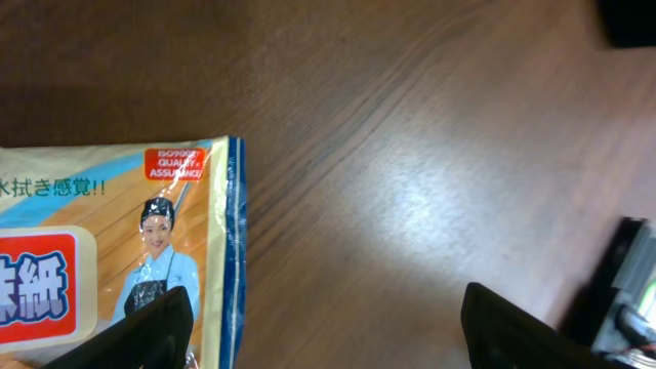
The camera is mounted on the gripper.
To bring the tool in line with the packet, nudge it left.
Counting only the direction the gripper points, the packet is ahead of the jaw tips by six centimetres.
